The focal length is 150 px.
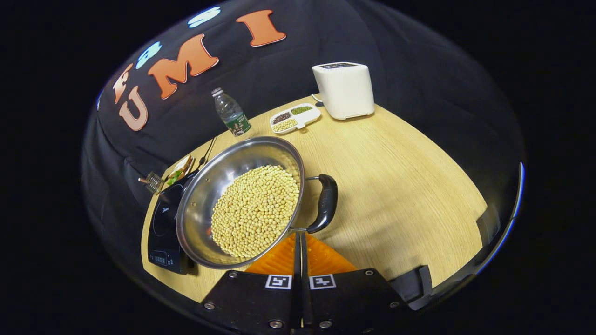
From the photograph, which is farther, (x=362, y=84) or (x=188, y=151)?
(x=188, y=151)

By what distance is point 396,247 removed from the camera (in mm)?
135

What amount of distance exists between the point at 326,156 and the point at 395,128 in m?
0.184

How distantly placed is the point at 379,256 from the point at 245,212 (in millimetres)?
225

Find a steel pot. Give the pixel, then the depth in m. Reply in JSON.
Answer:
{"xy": [205, 186], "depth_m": 0.286}

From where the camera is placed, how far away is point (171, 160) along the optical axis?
645 millimetres

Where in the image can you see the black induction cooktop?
(164, 225)

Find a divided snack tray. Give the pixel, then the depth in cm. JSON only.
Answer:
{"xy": [294, 118], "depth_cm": 40.7}

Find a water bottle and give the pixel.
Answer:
(229, 113)

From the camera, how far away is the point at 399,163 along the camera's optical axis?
0.716 feet

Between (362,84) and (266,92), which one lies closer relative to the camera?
(362,84)

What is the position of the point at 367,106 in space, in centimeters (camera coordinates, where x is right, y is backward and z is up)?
(16.7, -30.7, 17.9)

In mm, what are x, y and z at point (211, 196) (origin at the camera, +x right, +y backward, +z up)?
(-197, -289, -64)

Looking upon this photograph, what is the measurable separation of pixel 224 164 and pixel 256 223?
0.562ft

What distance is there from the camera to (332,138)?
32.0 centimetres

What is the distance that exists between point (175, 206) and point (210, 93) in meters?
0.550

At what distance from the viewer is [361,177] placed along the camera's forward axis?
0.753 ft

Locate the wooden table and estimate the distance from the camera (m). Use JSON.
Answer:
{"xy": [400, 186], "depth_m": 0.191}

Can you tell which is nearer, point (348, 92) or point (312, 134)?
point (348, 92)

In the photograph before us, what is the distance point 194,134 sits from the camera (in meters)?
0.607

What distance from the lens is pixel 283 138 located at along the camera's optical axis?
0.391 metres

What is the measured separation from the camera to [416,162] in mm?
204

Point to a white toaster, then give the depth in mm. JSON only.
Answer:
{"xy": [343, 90], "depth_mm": 281}
